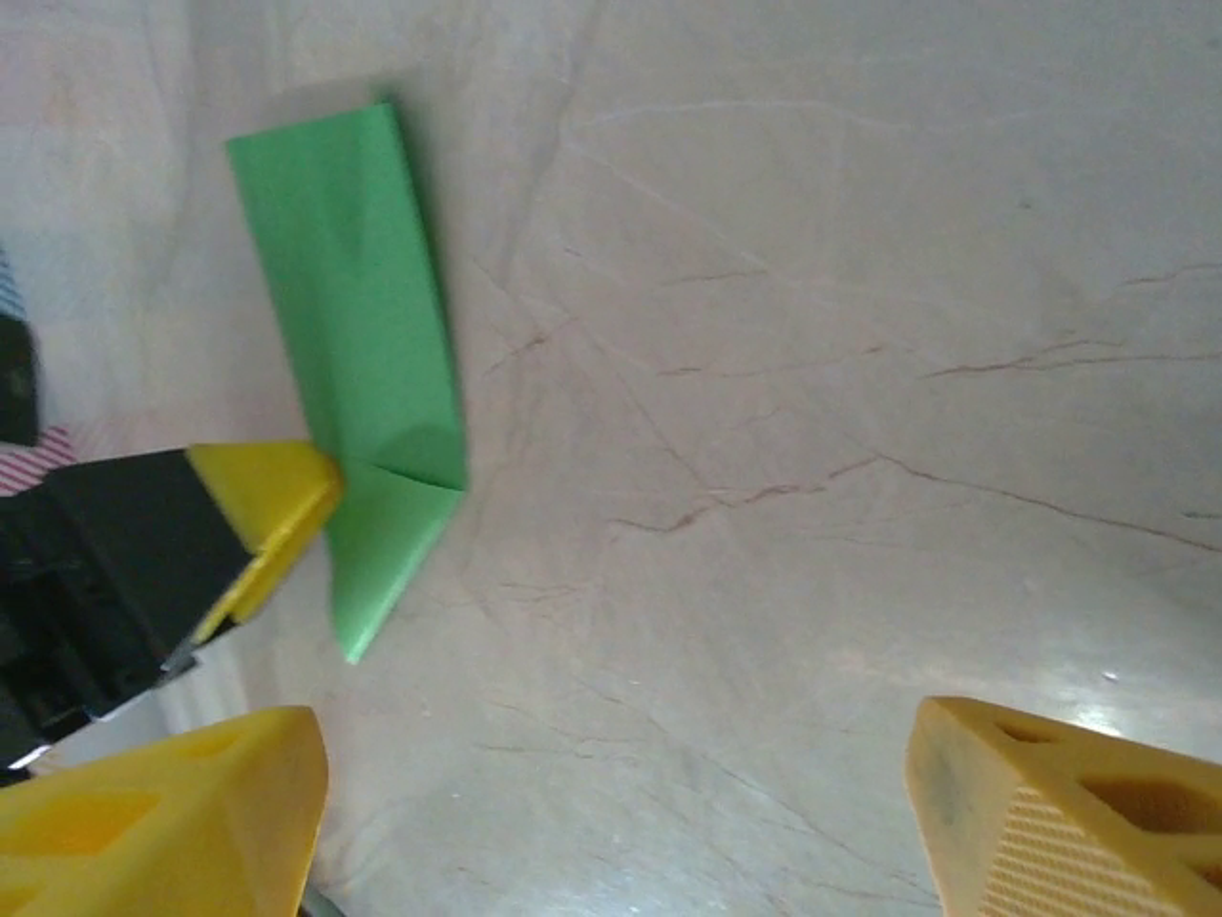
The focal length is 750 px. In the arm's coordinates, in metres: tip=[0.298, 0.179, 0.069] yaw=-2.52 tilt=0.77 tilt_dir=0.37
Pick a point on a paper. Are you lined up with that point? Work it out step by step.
Paper: pixel (333, 214)
Going straight down, the gripper lands at: (842, 586)
Offset right in the image ≈ -0.162 m
Offset up in the image ≈ 0.069 m
Image right, in the arm's axes = (cos(yaw), sin(yaw)) = (cos(-2.52), sin(-2.52)) = (-0.813, -0.582)
Image up, in the arm's axes = (-sin(yaw), cos(yaw)) = (0.582, -0.813)
Move = offset right × image right + offset up × image up = -0.162 × (-0.813, -0.582) + 0.069 × (0.582, -0.813) = (0.172, 0.038) m
New position = tip + move = (0.298, 0.179) + (0.172, 0.038) = (0.470, 0.217) m
Distance to move = √(0.172² + 0.038²) = 0.176 m
Lined up (within 0.02 m)? 0.176 ≥ 0.02, so no
